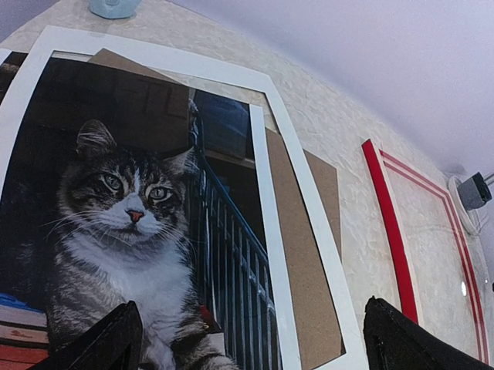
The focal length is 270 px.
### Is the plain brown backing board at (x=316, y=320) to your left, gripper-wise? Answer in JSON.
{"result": false}

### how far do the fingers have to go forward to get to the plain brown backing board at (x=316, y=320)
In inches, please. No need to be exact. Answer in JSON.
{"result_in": 3}

